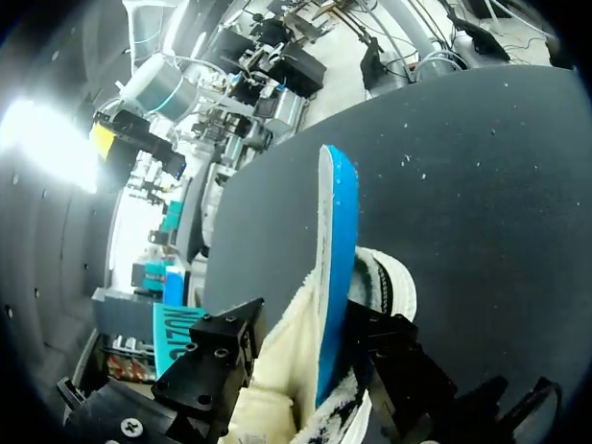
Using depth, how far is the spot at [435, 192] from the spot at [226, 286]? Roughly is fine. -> 41 centimetres
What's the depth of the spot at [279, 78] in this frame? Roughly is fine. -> 168 centimetres
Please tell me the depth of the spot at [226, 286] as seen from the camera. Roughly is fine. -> 40 centimetres
